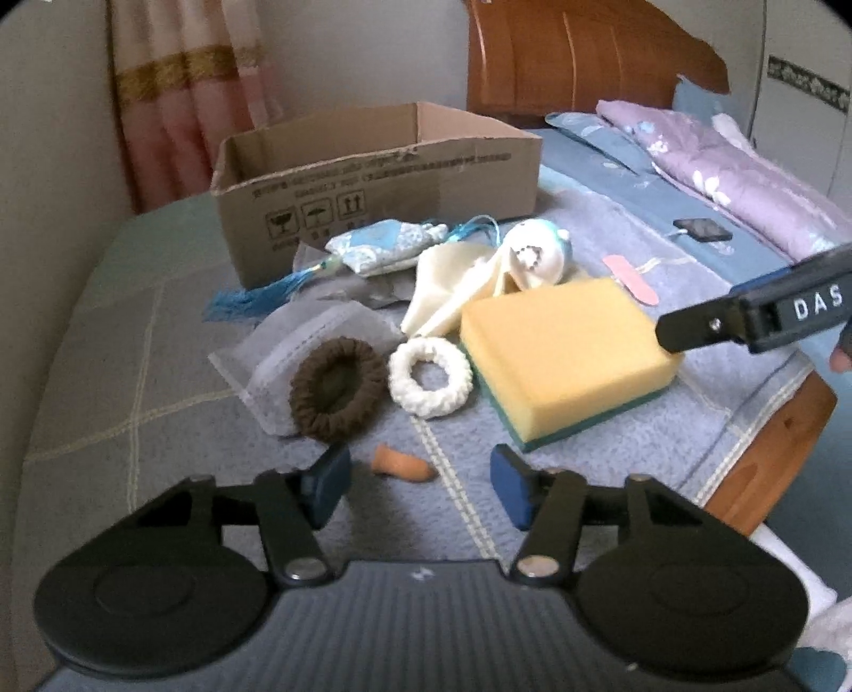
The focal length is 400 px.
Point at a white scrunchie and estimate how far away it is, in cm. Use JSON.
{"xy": [427, 404], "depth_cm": 17.6}
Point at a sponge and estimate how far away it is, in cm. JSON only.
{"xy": [566, 356], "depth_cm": 16.6}
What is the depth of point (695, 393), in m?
0.187
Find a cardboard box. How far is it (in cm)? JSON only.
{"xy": [312, 179], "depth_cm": 22.7}
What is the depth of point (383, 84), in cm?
98.7
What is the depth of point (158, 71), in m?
0.433
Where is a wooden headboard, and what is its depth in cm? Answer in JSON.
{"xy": [537, 56], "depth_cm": 93.5}
